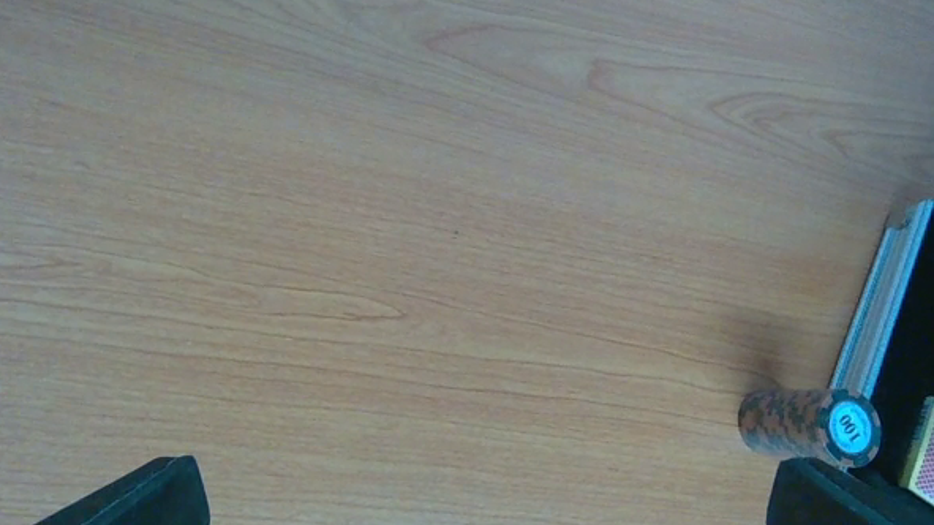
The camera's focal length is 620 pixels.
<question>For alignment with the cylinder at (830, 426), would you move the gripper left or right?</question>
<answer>right</answer>
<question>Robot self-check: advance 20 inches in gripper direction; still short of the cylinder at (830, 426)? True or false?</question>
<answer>false</answer>
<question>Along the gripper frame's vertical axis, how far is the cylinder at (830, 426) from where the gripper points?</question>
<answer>down 5.2 inches</answer>
